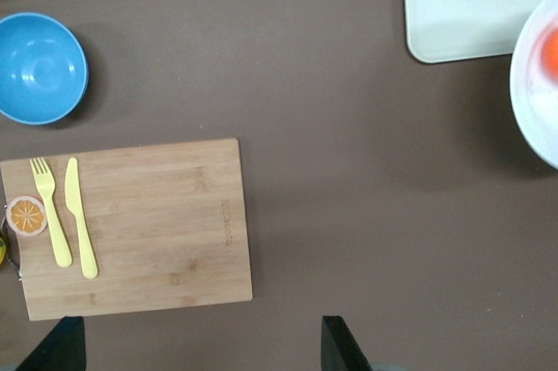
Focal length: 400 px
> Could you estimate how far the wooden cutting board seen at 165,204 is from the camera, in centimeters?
About 56.3 centimeters.
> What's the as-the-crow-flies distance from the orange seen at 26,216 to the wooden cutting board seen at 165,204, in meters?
My estimate is 0.195 meters.
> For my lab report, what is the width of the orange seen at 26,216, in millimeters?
56 millimeters
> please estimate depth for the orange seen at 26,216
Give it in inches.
Roughly 22.0 inches.
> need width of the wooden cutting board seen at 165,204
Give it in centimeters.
It measures about 32.4 centimeters.
